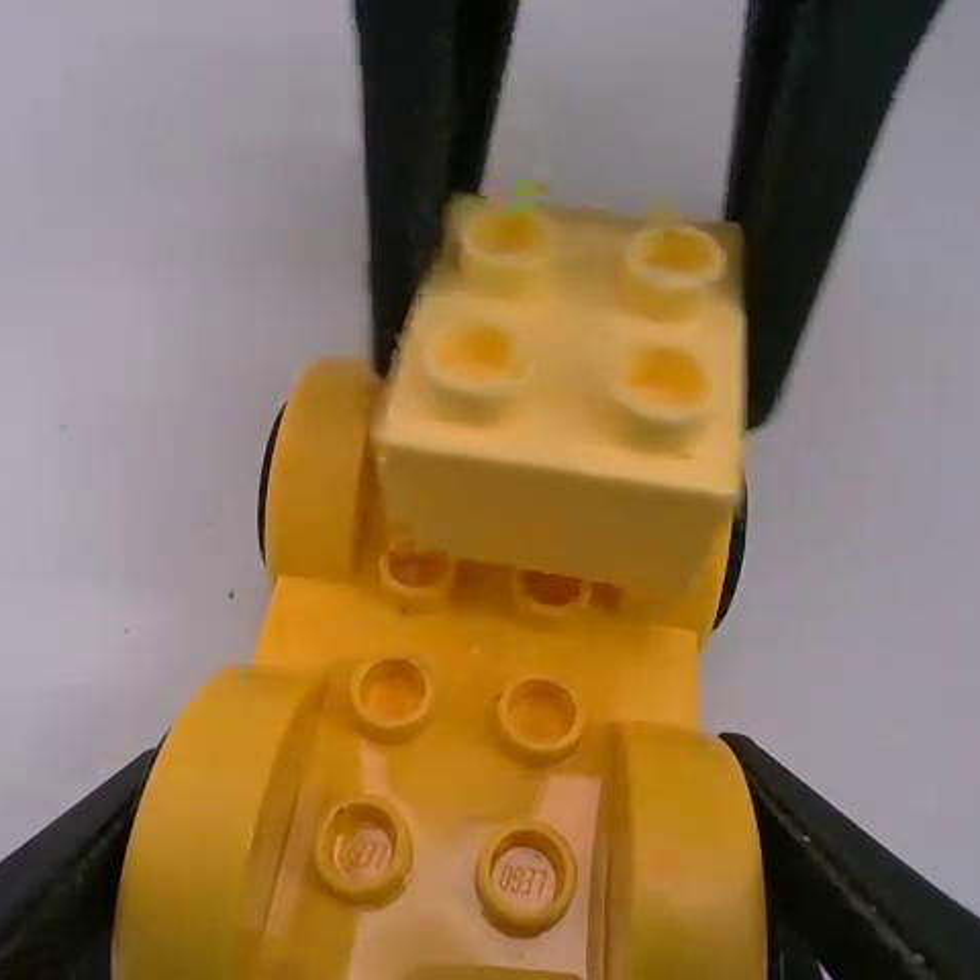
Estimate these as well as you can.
If the curved yellow fenders were slid straight up to the top edge of the photo, would it still be in the left half? yes
Scanning the photo from its right edge to its left, does the centre come before or after the curved yellow fenders? before
